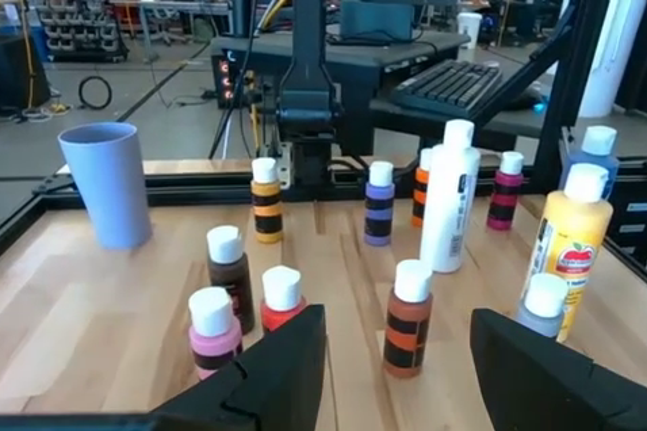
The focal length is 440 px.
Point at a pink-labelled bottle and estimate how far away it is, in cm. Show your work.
Location: (215, 331)
Opposite edges: (189, 336), (238, 325)
Size in pixels = √((238 - 189)² + (336 - 325)²) = 50 px
Physical size ≈ 3.2 cm
Distance from the camera = focal length · physical size / size in pixels = 440 · 3.2 / 50 = 28.2 cm
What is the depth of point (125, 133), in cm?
49.0
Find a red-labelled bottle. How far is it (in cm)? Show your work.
Location: (284, 302)
Opposite edges: (263, 301), (301, 292)
Size in pixels = √((301 - 263)² + (301 - 292)²) = 39 px
Physical size ≈ 2.8 cm
Distance from the camera = focal length · physical size / size in pixels = 440 · 2.8 / 39 = 31.6 cm
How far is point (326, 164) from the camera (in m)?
0.63
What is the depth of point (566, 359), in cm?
7.6
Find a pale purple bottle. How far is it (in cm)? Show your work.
Location: (381, 187)
Opposite edges: (378, 246), (381, 162)
Size in pixels = √((381 - 378)² + (246 - 162)²) = 84 px
Physical size ≈ 10.3 cm
Distance from the camera = focal length · physical size / size in pixels = 440 · 10.3 / 84 = 54.0 cm
